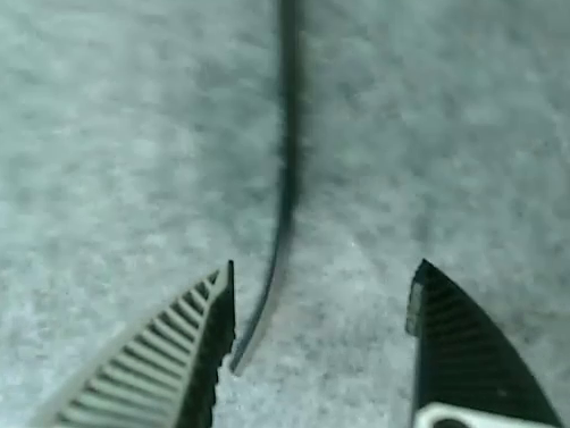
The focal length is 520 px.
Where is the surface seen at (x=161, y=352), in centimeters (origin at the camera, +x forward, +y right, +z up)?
(9.4, -2.2, -2.5)

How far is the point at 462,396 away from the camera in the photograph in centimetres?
8.4

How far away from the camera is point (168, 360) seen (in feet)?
0.304

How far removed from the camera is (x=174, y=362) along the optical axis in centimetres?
9.2

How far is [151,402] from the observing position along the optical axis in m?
0.084

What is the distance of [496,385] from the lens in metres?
0.086

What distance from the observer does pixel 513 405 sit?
3.23 inches

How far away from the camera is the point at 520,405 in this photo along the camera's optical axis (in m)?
0.082

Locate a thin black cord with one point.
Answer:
[288,93]

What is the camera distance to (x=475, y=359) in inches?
3.61

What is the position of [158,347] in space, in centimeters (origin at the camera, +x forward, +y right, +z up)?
(9.6, -2.3, -2.4)
